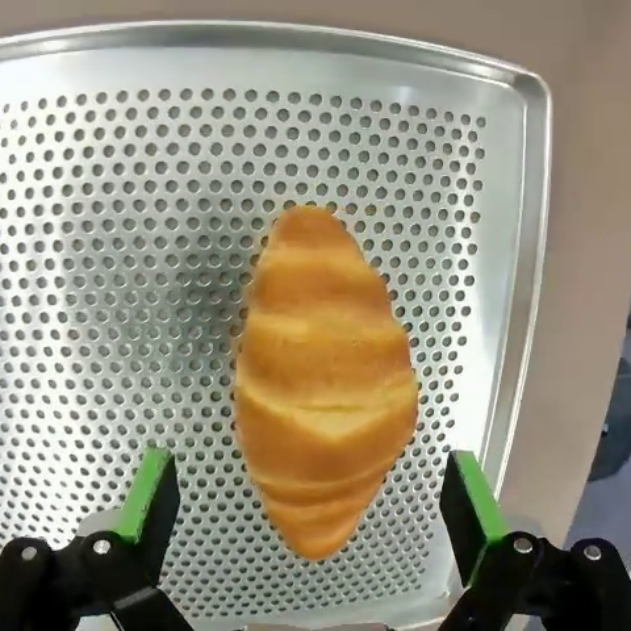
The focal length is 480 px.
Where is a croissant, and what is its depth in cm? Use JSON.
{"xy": [324, 383], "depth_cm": 15.0}
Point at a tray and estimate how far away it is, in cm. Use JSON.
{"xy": [61, 197], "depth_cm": 15.9}
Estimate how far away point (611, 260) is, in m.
0.22
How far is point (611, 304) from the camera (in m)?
0.23
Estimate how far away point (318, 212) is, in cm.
16.0
